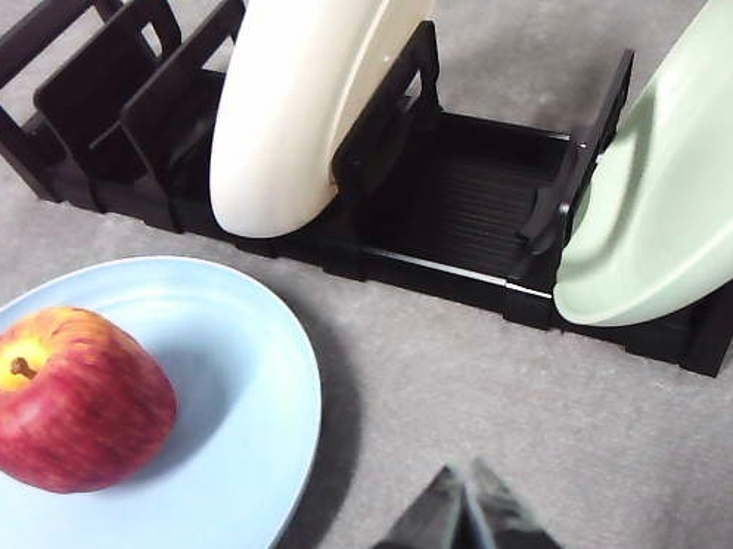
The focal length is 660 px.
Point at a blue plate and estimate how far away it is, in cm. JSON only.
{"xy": [179, 534], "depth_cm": 27.7}
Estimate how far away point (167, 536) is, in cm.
27.7
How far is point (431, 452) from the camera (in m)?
0.29
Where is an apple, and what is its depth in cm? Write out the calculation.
Location: (80, 405)
Opposite edges: (78, 309), (78, 490)
Size in the image = 490 − 309 = 181 px
Real size ≈ 7.0 cm
Depth = focal length × real size / size in the image = 660 × 7.0 / 181 = 25.5 cm
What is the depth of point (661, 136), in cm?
33.3
